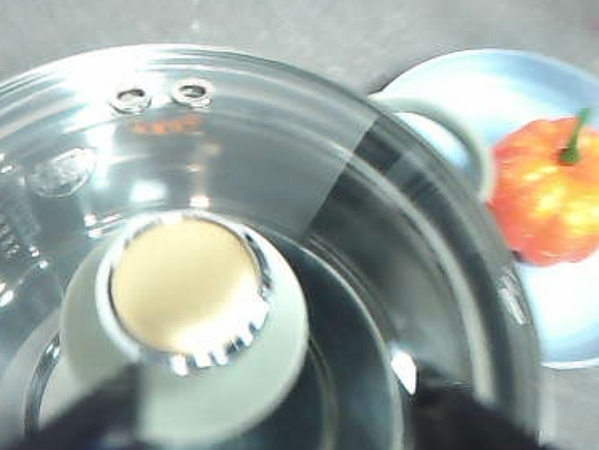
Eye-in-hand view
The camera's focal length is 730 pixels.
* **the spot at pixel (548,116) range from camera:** 46 centimetres
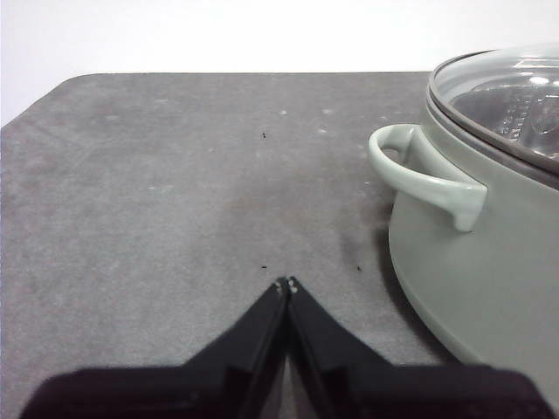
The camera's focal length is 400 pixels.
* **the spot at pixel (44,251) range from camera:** 32 centimetres
